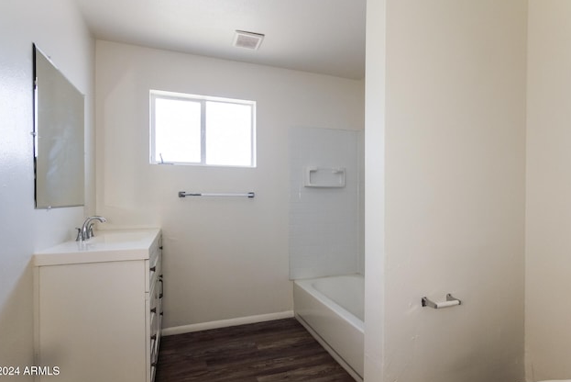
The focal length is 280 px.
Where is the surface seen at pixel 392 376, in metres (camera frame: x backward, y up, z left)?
(-1.30, -0.85, -0.49)

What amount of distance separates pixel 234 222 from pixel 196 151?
750 mm

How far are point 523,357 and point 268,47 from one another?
2728 millimetres

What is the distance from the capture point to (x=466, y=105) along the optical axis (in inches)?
56.4

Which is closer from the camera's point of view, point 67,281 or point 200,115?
point 67,281

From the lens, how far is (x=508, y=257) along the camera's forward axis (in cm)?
152

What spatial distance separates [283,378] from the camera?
1.86 meters

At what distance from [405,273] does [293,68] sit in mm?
2231

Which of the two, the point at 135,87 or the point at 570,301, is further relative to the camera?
the point at 135,87

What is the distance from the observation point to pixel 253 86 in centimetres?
272

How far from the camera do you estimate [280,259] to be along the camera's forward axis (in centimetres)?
281

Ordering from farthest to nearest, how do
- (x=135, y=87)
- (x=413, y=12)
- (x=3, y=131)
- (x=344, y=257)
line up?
(x=344, y=257)
(x=135, y=87)
(x=413, y=12)
(x=3, y=131)

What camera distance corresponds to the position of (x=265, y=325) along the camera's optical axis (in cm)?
264

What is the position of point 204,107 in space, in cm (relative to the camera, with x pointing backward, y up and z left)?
(-267, 78, 75)

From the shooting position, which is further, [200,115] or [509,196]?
[200,115]

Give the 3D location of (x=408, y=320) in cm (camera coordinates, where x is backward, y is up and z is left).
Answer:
(-133, -61, -58)

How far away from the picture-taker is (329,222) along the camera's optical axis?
2.98 metres

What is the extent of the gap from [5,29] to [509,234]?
248 centimetres

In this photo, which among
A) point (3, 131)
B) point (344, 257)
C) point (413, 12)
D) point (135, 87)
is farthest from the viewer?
point (344, 257)

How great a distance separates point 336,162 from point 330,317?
156 centimetres

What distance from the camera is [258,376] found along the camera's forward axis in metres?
1.90

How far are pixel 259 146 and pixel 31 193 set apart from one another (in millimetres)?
1740

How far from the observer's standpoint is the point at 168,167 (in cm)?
248
